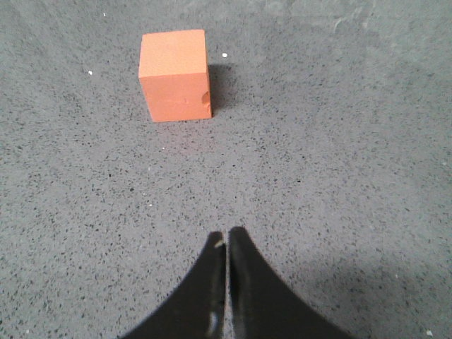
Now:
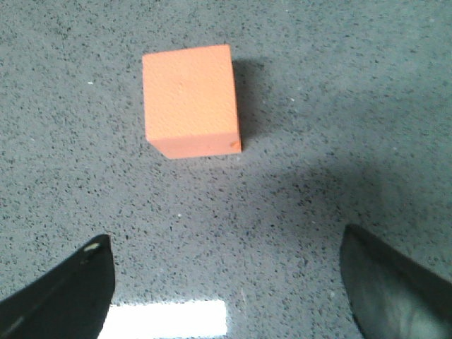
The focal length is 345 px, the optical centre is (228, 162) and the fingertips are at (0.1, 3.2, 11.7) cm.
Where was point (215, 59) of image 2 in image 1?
[194, 36]
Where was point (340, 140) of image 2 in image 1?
[287, 110]
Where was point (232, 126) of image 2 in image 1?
[202, 69]
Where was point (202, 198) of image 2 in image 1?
[177, 148]
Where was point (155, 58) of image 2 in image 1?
[151, 35]
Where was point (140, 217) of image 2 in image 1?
[124, 161]
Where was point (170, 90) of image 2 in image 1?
[159, 51]
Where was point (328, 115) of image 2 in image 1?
[278, 95]
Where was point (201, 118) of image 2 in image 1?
[179, 66]
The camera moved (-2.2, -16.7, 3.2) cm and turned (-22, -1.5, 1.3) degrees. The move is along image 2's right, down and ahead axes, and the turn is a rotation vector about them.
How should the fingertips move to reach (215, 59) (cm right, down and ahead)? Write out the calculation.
Match in image 1: (194, 36)
Lens distortion: small
Corrected for the turn = (194, 36) rotated by (22, 1.5, -1.3) degrees = (190, -148)
Shift in y = -148 − 59 = -207 px
Pixels from centre = -148 − 162 = -310 px
Depth = (focal length × move down − pixels from centre × move ahead) / shift = (345 × (-16.7) − (-310) × 3.2) / (-207) = (-5761.5 − (-992)) / (-207) = -4769.5 / (-207) = 23.0 cm
Right of the camera = (x − centre x) × depth / focal length = (215 − 228) × 23.0 / 345 = -0.9 cm
Down from the camera = (y − centre y) × depth / focal length = (59 − 162) × 23.0 / 345 = -6.9 cm
From the fingertips = (right, down, depth) − fingertips = (-0.9, -6.9, 23.0) − (0.1, 3.2, 11.7) = (-1.0, -10.1, 11.3) cm
Between the fingers? no
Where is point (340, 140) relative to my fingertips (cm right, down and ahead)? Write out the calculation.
Match in image 1: (287, 110)
Lens distortion: small
Corrected for the turn = (287, 110) rotated by (22, 1.5, -1.3) degrees = (303, -44)
Shift in y = -44 − 140 = -184 px
Pixels from centre = -44 − 162 = -206 px
Depth = (focal length × move down − pixels from centre × move ahead) / shift = (345 × (-16.7) − (-206) × 3.2) / (-184) = (-5761.5 − (-659.2)) / (-184) = -5102.3 / (-184) = 27.7 cm
Right of the camera = (x − centre x) × depth / focal length = (340 − 228) × 27.7 / 345 = 9.0 cm
Down from the camera = (y − centre y) × depth / focal length = (140 − 162) × 27.7 / 345 = -1.8 cm
From the fingertips = (right, down, depth) − fingertips = (9.0, -1.8, 27.7) − (0.1, 3.2, 11.7) = (8.9, -5.0, 16.0) cm
Between the fingers? no
